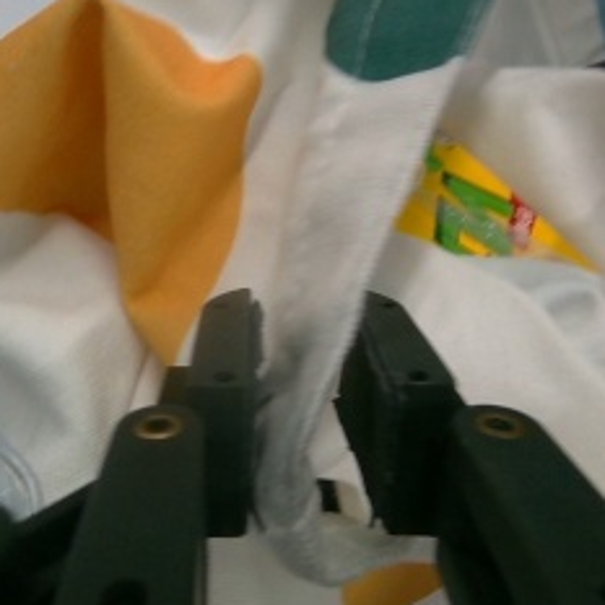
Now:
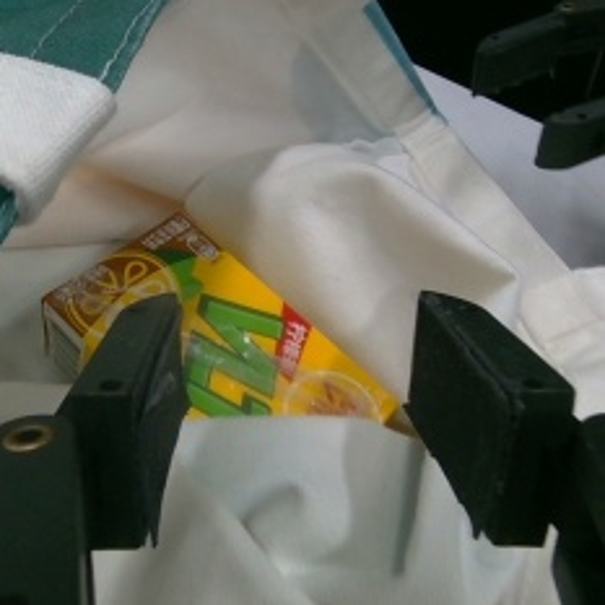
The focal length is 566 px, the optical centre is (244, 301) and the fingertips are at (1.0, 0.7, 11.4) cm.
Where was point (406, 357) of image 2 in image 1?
out of view
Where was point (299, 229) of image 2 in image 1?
[531, 127]
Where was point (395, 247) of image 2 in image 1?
out of view
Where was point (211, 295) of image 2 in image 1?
[450, 172]
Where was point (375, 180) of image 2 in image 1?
out of view
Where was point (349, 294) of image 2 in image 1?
[573, 189]
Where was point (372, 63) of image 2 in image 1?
[575, 9]
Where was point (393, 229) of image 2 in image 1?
out of view
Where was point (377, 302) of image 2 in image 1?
[601, 197]
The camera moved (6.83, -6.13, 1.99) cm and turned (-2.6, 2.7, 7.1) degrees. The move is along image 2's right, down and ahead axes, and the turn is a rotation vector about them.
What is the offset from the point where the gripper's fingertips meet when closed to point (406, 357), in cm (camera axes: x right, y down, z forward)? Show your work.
Match in image 1: out of view, so can't triangulate
Depth by eye ≈ 18.8 cm
Right of the camera = (x - centre x) × depth / focal length = (406 - 244) × 18.8 / 566 = 5.4 cm
Down from the camera = (y - centre y) × depth / focal length = (357 - 301) × 18.8 / 566 = 1.9 cm
Offset = (right, down, depth) - fingertips = (5.4, 1.9, 18.8) - (1.0, 0.7, 11.4) = (4.4, 1.2, 7.4) cm
Between the fingers? no
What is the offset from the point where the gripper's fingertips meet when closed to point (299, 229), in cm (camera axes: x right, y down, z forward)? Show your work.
Match in image 1: (531, 127)
Lens distortion: small
Without the rotation = (531, 127) rotated by (2.6, -2.7, -7.1) degrees = (478, 70)
Disparity in x = 478 - 299 = 179 px
Pixels from centre = 478 - 244 = 234 px
Depth = (focal length × move right - pixels from centre × move ahead) / disparity = (566 × 6.83 - 234 × 1.99) / 179 = (3865.78 - 465.66) / 179 = 3400.12 / 179 = 19.0 cm
Right of the camera = (x - centre x) × depth / focal length = (299 - 244) × 19.0 / 566 = 1.8 cm
Down from the camera = (y - centre y) × depth / focal length = (229 - 301) × 19.0 / 566 = -2.4 cm
Offset = (right, down, depth) - fingertips = (1.8, -2.4, 19.0) - (1.0, 0.7, 11.4) = (0.8, -3.1, 7.6) cm
Between the fingers? no
